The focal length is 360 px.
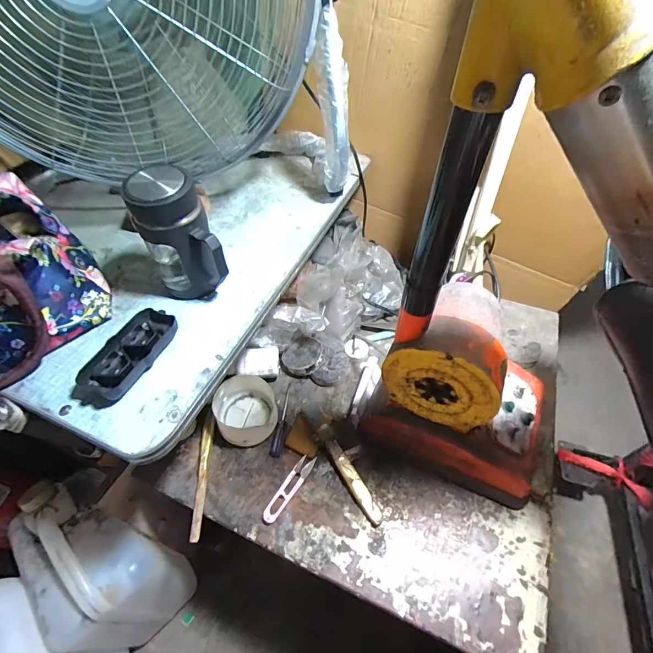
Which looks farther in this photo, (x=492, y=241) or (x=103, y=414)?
(x=492, y=241)

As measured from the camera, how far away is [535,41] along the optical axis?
0.611ft

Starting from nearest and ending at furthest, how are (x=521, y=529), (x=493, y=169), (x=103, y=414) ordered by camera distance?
(x=103, y=414), (x=521, y=529), (x=493, y=169)

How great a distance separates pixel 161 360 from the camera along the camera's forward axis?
16.06 inches

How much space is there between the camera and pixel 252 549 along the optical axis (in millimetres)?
767

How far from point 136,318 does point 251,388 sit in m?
0.215

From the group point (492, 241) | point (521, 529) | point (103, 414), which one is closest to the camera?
point (103, 414)

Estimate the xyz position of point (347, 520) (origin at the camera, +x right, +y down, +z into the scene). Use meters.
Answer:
(0.027, 0.256, 0.477)

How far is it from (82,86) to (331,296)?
0.468 m

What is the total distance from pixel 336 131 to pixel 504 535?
23.13 inches

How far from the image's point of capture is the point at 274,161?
27.91 inches

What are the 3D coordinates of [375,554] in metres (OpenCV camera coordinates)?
(0.061, 0.287, 0.452)

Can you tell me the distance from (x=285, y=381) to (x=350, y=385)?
0.110 meters

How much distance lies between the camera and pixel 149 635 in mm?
675

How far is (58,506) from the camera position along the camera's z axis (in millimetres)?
555

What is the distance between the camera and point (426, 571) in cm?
44.0

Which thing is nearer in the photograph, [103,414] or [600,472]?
[103,414]

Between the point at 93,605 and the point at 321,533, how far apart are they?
0.329 meters

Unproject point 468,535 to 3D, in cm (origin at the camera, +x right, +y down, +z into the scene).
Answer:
(18.2, 26.9, 46.2)

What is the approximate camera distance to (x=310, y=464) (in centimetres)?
51.7

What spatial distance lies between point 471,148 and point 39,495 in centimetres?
71.6

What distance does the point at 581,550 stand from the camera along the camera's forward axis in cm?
77.4

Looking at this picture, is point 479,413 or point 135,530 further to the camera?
point 135,530
